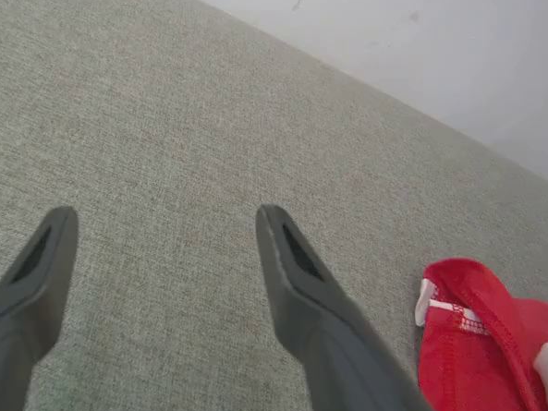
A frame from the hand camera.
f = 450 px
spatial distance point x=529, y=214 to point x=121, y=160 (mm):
300
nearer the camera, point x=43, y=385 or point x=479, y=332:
point x=43, y=385
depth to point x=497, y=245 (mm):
317
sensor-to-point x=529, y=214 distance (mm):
367
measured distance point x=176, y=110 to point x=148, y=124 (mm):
23
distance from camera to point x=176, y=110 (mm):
243
